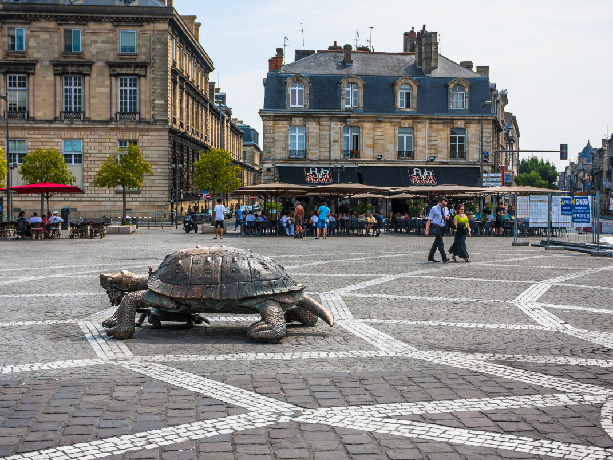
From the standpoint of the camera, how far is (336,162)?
4620 cm

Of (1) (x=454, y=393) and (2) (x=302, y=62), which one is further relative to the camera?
(2) (x=302, y=62)

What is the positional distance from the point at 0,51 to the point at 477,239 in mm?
38467

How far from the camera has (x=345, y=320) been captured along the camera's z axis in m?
8.24

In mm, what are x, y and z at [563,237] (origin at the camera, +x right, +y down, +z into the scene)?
(10571, 305, 26249)

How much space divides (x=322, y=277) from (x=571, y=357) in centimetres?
706

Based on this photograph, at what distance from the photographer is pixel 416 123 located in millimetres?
47041

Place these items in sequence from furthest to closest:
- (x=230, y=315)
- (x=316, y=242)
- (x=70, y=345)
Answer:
(x=316, y=242) → (x=230, y=315) → (x=70, y=345)

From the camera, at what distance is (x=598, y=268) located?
15.5 metres

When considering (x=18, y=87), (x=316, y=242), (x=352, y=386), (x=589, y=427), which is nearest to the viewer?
(x=589, y=427)

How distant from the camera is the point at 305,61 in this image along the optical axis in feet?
158

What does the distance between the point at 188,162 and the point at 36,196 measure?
1469cm

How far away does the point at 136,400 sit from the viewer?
478 cm

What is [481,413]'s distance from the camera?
4540mm

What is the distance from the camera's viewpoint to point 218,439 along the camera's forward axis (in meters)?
4.03

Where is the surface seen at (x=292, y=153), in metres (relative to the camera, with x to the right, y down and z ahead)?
(-1.05, -5.55, 46.15)

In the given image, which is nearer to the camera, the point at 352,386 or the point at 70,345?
the point at 352,386

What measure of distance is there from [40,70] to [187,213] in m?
20.7

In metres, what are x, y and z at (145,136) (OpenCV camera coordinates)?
(-12.47, -7.25, 48.78)

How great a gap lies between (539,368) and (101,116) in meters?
47.1

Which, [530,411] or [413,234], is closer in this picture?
[530,411]

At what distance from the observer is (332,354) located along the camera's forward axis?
6.35 m

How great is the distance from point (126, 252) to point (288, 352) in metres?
14.2
